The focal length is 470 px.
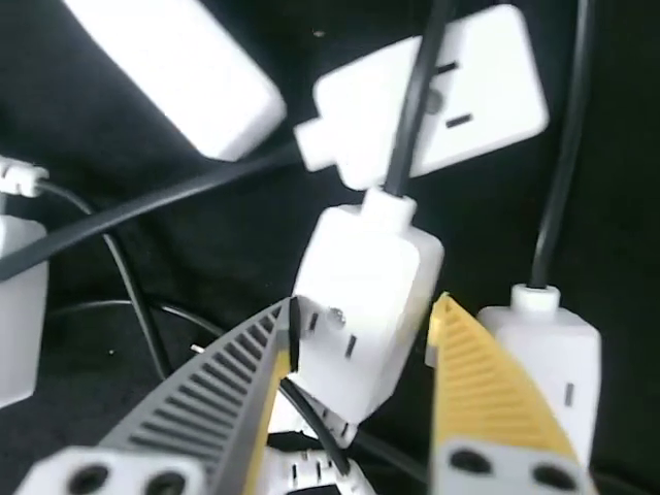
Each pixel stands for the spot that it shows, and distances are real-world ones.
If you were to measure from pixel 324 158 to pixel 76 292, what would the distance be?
0.270 ft

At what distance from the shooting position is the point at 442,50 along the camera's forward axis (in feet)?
0.345

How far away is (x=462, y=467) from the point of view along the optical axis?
7.4 centimetres

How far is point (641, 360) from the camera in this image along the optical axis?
0.467ft

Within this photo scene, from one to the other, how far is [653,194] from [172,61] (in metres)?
0.132

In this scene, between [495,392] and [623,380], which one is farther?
[623,380]

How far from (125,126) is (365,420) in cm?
11.1

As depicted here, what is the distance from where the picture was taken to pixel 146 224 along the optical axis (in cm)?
13.1

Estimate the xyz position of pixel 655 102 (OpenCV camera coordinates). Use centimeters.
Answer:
(9.1, -3.8, 12.7)

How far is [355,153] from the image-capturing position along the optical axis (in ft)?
0.375

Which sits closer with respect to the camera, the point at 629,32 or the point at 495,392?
the point at 495,392

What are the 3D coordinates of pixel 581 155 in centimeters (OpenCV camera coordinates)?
(7.2, -2.4, 13.0)

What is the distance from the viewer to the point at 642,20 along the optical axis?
0.122 m

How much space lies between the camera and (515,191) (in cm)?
13.1

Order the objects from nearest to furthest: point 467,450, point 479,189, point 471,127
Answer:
point 467,450 → point 471,127 → point 479,189

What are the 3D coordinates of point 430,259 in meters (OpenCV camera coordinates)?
(0.028, 0.004, 0.117)

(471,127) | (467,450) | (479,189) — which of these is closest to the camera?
(467,450)

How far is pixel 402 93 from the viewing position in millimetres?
110

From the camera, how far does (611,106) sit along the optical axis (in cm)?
12.7

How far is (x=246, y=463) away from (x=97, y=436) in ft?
0.268

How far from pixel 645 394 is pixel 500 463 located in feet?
0.343
